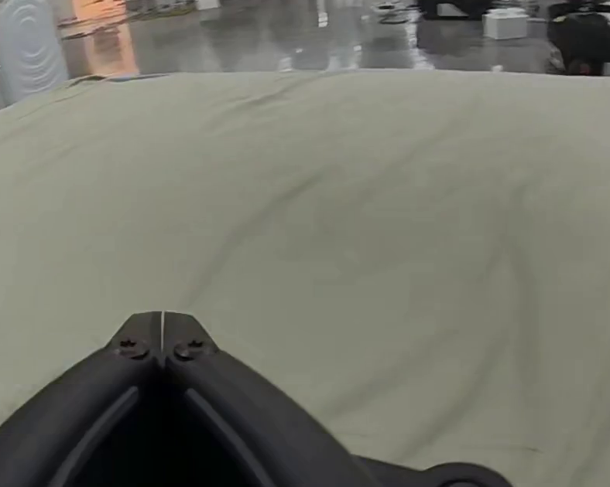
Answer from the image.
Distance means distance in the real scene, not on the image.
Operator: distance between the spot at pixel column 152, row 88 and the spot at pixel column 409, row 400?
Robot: 0.856 m
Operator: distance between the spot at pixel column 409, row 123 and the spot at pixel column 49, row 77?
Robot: 2.678 m
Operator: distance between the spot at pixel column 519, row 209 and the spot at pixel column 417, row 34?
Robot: 3.160 m
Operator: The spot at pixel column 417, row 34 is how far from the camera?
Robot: 3.136 m
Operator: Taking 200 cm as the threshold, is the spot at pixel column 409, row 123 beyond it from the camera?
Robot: Nope
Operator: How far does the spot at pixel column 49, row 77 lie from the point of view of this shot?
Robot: 2.393 m
